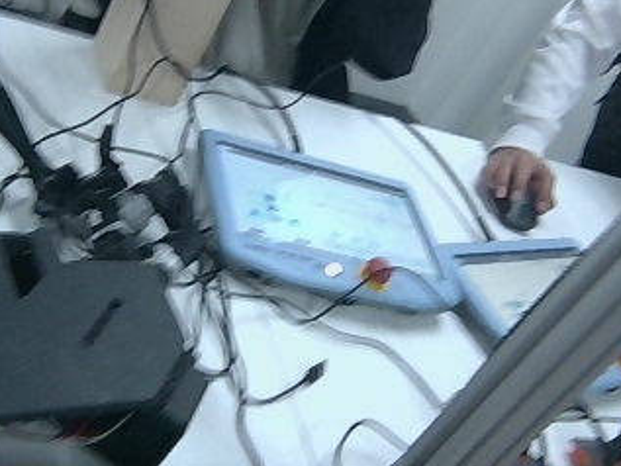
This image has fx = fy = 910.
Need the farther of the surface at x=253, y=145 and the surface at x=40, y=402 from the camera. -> The surface at x=253, y=145
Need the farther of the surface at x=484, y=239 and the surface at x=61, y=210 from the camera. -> The surface at x=484, y=239
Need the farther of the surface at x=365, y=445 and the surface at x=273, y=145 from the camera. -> The surface at x=273, y=145
